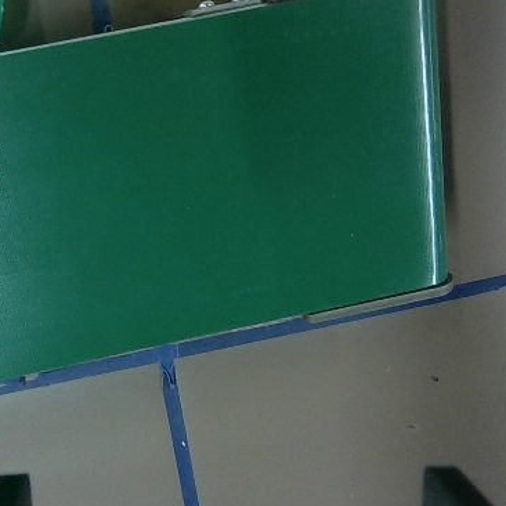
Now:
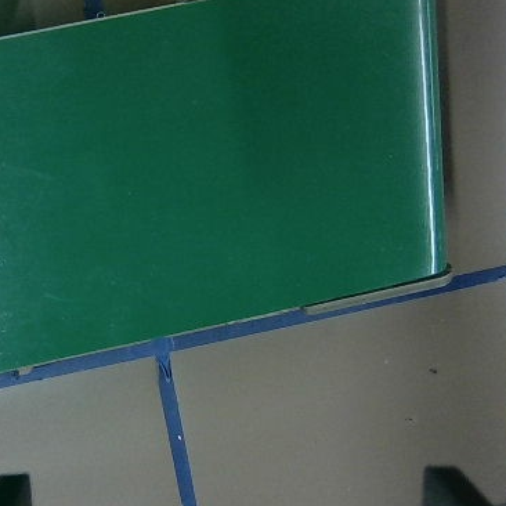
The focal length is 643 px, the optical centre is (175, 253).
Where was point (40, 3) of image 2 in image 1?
[50, 16]
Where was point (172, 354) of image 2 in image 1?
[176, 361]
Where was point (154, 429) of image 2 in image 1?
[158, 435]
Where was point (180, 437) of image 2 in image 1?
[184, 443]
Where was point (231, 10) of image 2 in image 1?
[237, 24]
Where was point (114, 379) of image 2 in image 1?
[119, 385]
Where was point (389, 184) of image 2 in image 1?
[390, 195]
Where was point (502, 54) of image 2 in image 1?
[502, 67]
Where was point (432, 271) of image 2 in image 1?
[433, 280]
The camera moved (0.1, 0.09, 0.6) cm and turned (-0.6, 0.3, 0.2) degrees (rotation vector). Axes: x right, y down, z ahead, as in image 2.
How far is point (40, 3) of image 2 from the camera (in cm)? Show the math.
Same point in image 1: (50, 16)
Lens distortion: small
Without the rotation = (50, 16) rotated by (0.6, -0.3, -0.2) degrees = (45, 9)
Shift in y = 9 - 3 = 6 px, too small to triangulate
Depth by eye ~ 32.5 cm
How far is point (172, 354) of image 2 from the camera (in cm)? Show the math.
Same point in image 1: (176, 361)
Lens distortion: small
Without the rotation = (176, 361) rotated by (0.6, -0.3, -0.2) degrees = (173, 354)
Shift in x = 173 - 172 = 1 px, too small to triangulate
Depth by eye ~ 39.8 cm
